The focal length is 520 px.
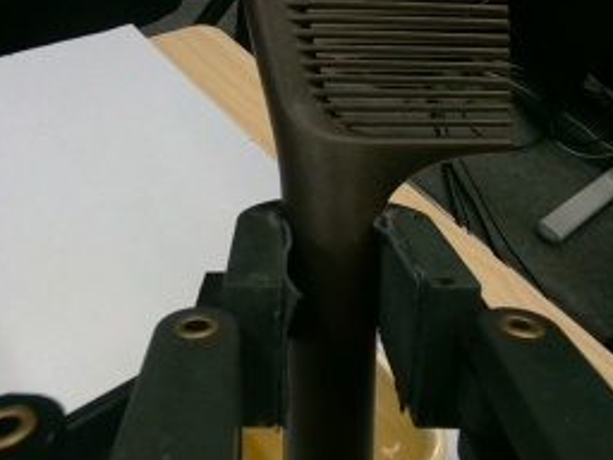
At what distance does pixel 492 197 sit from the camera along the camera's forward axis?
1.416 m

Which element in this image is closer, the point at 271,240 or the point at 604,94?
the point at 271,240

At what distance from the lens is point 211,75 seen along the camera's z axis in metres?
0.499

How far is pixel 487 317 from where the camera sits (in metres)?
0.073

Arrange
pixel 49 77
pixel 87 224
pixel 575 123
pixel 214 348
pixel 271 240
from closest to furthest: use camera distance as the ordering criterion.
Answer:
pixel 214 348 → pixel 271 240 → pixel 87 224 → pixel 49 77 → pixel 575 123

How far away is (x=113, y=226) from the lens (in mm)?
352

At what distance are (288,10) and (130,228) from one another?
290mm

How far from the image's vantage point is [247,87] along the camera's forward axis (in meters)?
0.493

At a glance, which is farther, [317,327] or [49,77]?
[49,77]

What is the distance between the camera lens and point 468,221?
4.395 ft

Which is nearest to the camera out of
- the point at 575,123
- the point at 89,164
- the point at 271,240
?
the point at 271,240

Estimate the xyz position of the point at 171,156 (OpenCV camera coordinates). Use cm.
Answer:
(-10.6, -5.7, 40.3)

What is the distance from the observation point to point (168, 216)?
0.365m

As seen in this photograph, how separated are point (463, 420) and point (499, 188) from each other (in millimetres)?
1466

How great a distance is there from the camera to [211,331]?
70mm

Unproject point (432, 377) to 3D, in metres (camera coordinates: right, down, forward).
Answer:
(0.018, 0.022, 0.077)

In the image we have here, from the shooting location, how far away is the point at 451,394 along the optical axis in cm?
7.8

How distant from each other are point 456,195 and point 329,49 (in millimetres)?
1353

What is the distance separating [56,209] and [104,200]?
3.2 cm

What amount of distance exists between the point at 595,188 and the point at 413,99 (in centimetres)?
157.5

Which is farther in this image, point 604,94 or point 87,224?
point 604,94

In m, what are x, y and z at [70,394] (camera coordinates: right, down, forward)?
(-0.127, 0.088, 0.277)

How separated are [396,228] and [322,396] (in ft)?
0.114
